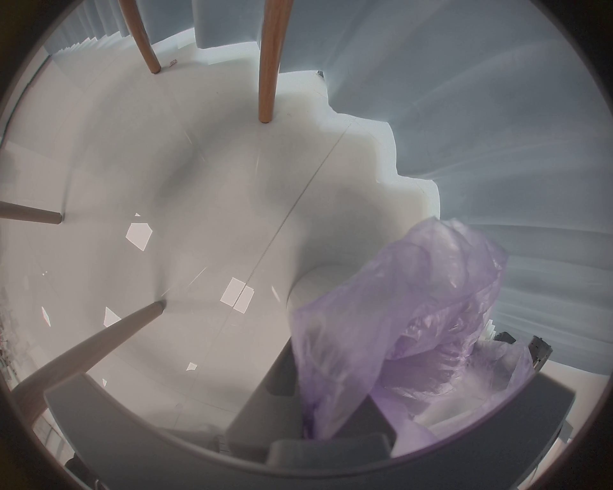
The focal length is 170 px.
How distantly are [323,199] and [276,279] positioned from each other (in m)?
0.179

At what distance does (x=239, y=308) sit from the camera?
0.941ft

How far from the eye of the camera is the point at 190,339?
25.9cm

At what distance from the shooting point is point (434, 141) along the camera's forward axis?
0.227m

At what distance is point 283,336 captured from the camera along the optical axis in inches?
12.44

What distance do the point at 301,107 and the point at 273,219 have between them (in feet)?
0.818

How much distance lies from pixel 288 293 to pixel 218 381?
0.269 m

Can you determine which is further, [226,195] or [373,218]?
[373,218]

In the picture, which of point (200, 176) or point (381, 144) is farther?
point (381, 144)

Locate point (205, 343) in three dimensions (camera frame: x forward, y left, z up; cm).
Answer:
(26.8, 20.1, -19.6)

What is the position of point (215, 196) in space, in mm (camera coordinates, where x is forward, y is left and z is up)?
(259, 157, 85)

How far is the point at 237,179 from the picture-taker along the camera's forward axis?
0.874 ft

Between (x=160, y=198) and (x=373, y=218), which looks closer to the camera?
(x=160, y=198)

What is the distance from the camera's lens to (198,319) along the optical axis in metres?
0.263

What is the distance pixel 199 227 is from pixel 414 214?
0.509 metres

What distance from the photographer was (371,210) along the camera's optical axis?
0.356 m

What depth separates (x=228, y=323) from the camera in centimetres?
28.1

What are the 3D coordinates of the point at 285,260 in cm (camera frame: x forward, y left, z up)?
(30.7, 3.9, -2.8)

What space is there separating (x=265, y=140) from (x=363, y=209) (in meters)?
0.244

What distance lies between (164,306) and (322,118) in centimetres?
49.6

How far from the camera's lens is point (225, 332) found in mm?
280
